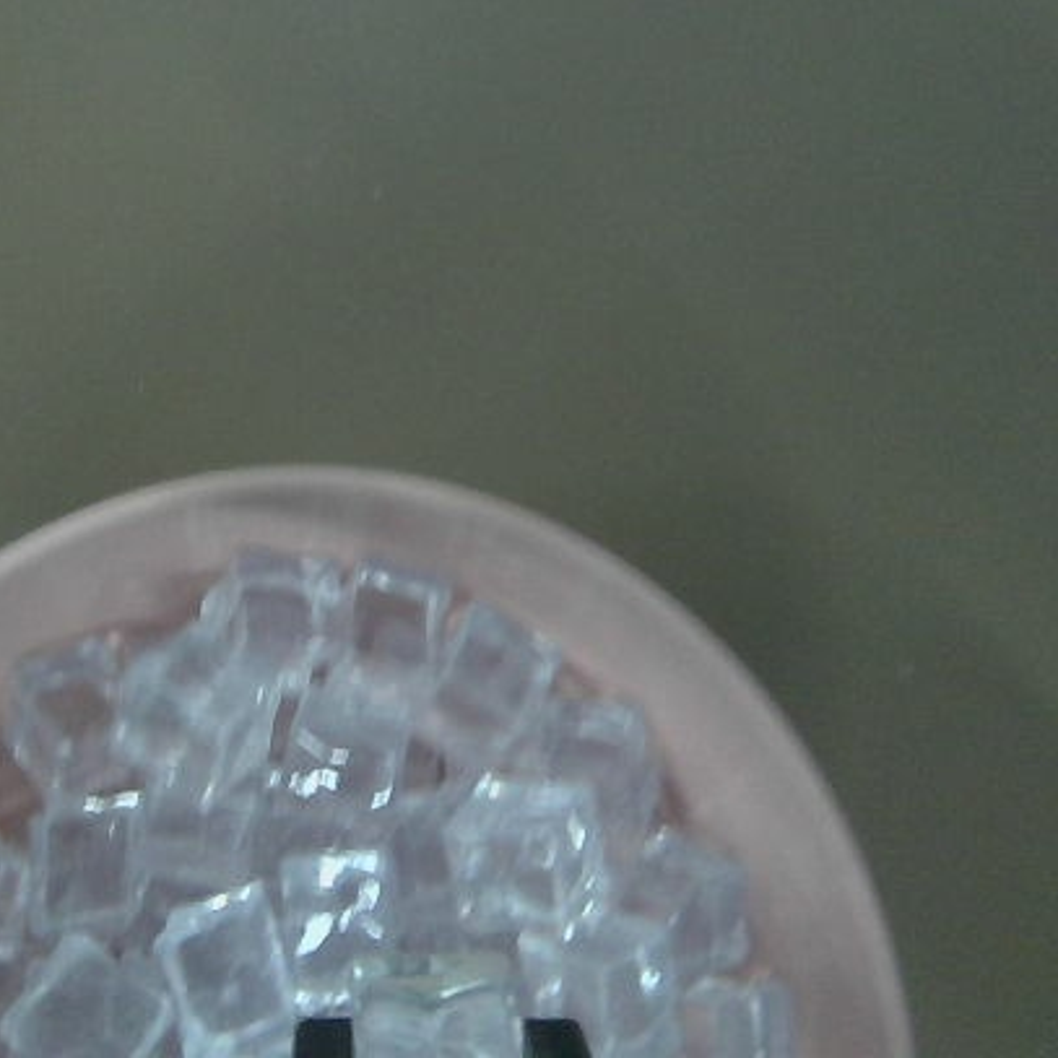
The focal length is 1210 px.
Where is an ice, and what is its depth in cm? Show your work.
Location: (217, 947)
Opposite edges: (172, 994), (285, 963)
Apparent size = √((285 - 172)² + (994 - 963)²) = 117 px
Physical size ≈ 2.1 cm
Distance = focal length · physical size / apparent size = 1210 · 2.1 / 117 = 21.7 cm
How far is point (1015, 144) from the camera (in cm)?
32.7
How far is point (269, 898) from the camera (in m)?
0.225
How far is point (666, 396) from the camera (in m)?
0.311
